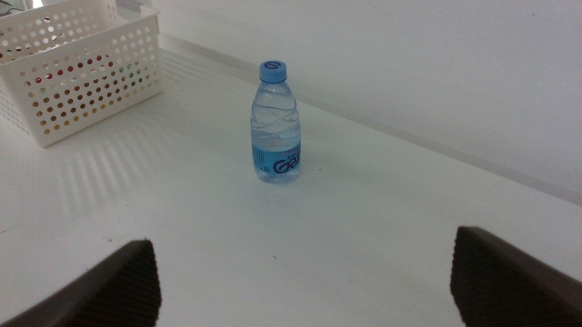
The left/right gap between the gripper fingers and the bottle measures 2.5 centimeters to the left.
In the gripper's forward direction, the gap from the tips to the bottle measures 39.5 centimeters.
